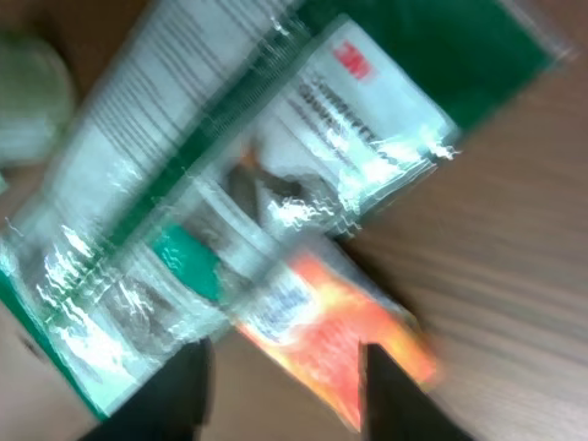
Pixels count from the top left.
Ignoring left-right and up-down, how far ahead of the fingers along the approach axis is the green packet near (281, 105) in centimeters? 10.2
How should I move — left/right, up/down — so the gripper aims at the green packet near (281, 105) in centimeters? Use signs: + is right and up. [0.2, 4.5]
